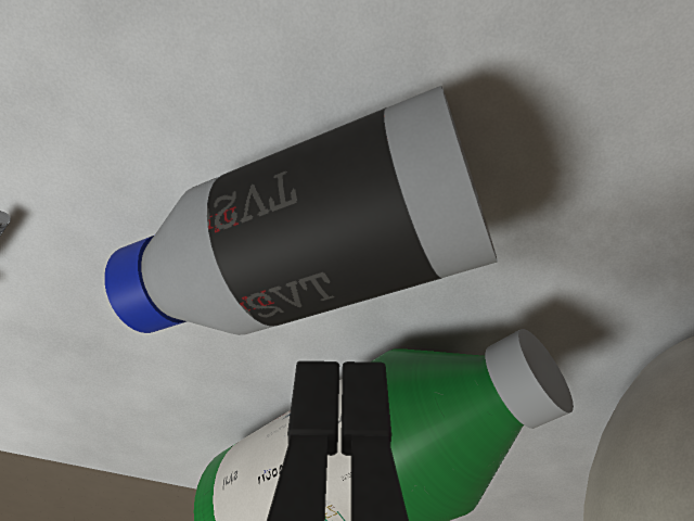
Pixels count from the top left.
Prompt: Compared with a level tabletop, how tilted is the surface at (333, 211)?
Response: 34°

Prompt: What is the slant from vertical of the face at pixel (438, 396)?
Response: 18°

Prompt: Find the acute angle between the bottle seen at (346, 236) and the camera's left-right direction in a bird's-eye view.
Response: 24°

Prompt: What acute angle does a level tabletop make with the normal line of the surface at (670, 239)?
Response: 90°

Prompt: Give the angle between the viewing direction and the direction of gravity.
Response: 37°

